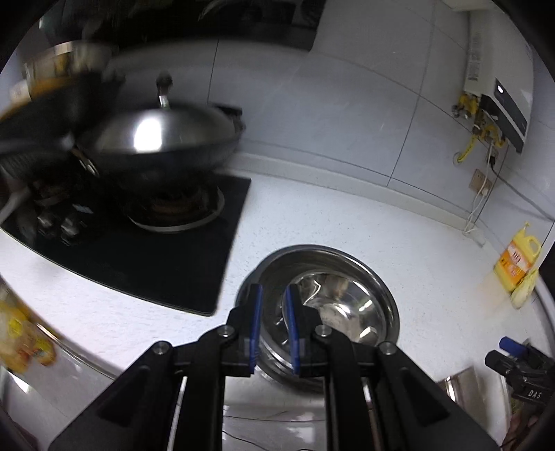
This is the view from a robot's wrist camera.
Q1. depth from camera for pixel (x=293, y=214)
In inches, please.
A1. 17.7 in

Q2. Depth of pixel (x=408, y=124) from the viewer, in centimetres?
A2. 49.0 cm

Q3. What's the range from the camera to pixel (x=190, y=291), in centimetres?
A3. 24.6 cm

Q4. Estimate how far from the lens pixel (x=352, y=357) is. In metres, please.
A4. 0.063 m

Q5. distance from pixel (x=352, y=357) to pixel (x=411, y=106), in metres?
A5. 0.691 m

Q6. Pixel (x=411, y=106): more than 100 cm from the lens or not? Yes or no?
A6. no

